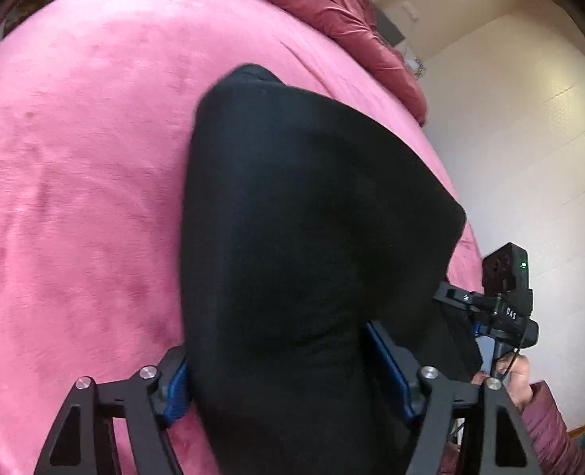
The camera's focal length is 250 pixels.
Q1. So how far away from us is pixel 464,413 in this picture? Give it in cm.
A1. 4.9

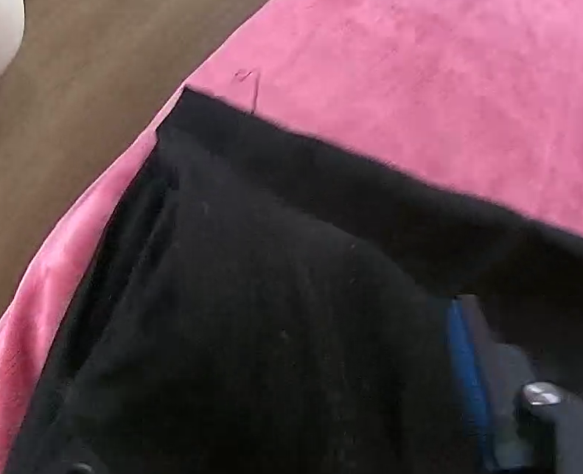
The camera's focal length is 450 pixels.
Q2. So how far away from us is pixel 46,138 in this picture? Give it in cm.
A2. 63.6

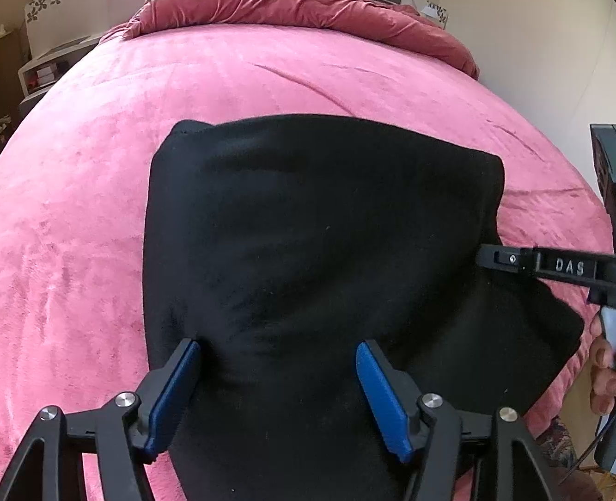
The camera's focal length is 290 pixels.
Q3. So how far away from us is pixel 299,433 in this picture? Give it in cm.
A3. 10.7

